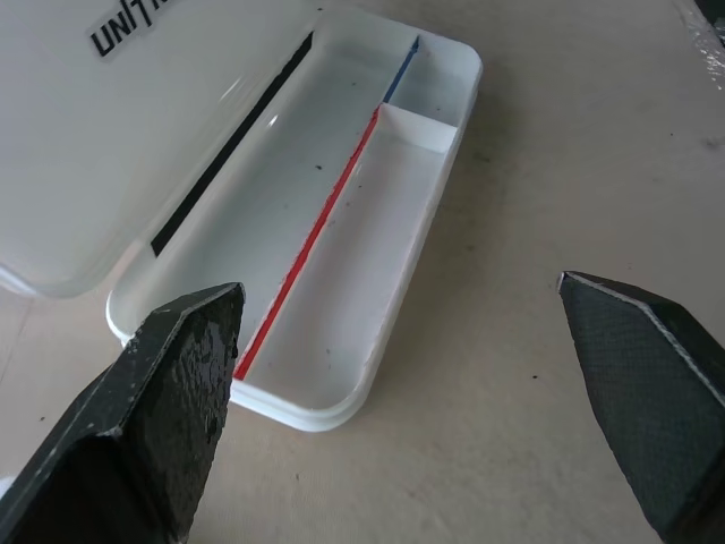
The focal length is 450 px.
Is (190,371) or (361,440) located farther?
(361,440)

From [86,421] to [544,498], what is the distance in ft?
0.44

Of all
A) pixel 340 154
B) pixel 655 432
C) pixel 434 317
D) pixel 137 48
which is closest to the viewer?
pixel 655 432

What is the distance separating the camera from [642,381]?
0.07 meters

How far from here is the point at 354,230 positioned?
0.17m

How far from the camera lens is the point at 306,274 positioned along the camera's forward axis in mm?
163

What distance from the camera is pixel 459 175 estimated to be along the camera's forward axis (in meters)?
0.20

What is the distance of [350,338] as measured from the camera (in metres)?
0.15

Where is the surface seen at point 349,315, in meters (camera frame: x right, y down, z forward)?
(-0.005, 0.015, 0.156)

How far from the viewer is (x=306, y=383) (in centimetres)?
14.4

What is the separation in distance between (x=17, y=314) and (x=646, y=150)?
279 mm

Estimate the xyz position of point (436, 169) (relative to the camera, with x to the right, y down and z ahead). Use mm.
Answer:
(32, -45, 196)

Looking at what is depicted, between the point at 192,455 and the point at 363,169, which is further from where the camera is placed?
the point at 363,169

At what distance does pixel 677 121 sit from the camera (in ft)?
0.78

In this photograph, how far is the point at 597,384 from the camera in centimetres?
8.6

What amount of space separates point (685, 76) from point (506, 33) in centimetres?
10.7

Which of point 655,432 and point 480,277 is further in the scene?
point 480,277

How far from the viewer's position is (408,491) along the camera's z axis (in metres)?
0.14

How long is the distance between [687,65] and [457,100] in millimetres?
157

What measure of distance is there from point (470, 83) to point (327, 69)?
0.236 ft

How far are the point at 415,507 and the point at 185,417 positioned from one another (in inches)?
3.59

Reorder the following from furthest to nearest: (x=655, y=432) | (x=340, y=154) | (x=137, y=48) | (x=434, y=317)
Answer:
(x=340, y=154) > (x=434, y=317) > (x=137, y=48) > (x=655, y=432)

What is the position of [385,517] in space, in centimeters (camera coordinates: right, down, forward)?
(0.6, 7.3, 13.2)
